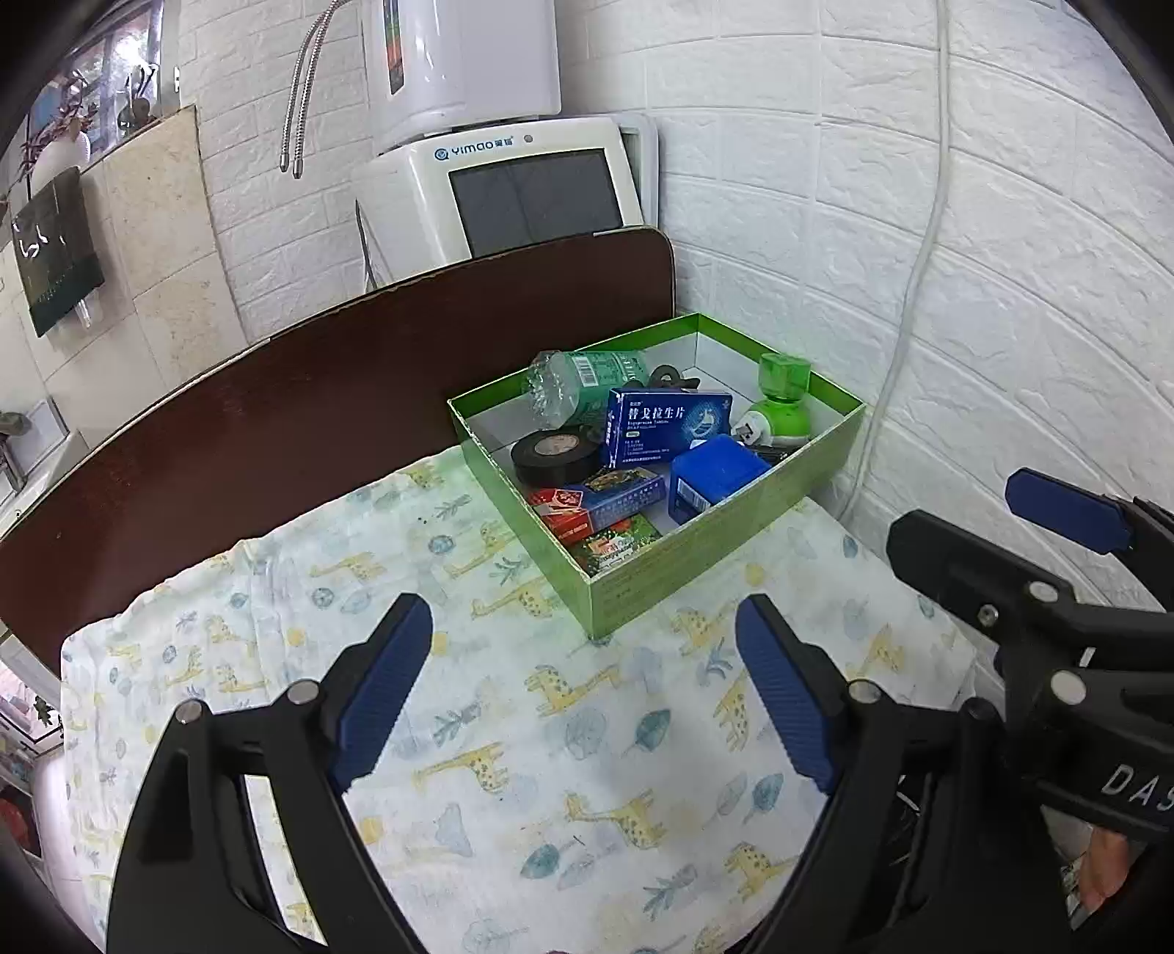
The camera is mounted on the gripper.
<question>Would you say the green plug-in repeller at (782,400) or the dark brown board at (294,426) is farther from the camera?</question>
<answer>It's the green plug-in repeller.</answer>
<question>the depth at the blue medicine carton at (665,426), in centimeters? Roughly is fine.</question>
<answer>I'd say 32 cm.</answer>
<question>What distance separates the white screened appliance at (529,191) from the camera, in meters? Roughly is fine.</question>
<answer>0.33 m.</answer>
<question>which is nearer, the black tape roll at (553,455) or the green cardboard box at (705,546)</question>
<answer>The nearer one is the green cardboard box.</answer>
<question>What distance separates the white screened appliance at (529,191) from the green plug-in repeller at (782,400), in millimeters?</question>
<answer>roughly 280 mm</answer>
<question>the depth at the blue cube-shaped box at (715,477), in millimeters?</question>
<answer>Around 282 mm.</answer>
